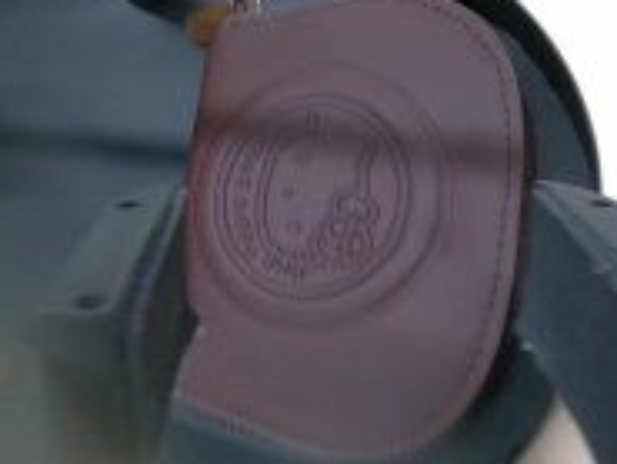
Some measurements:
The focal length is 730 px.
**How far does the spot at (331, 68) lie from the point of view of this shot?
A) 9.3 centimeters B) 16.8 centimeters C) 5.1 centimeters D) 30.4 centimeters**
B

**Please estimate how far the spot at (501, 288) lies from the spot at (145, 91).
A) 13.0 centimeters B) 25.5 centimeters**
A

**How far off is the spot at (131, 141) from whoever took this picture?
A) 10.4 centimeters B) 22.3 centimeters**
B

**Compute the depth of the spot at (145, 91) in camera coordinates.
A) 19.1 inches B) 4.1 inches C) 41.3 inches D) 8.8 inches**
D

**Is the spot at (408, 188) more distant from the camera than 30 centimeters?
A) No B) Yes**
A

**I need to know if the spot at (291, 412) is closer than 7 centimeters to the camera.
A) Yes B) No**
B

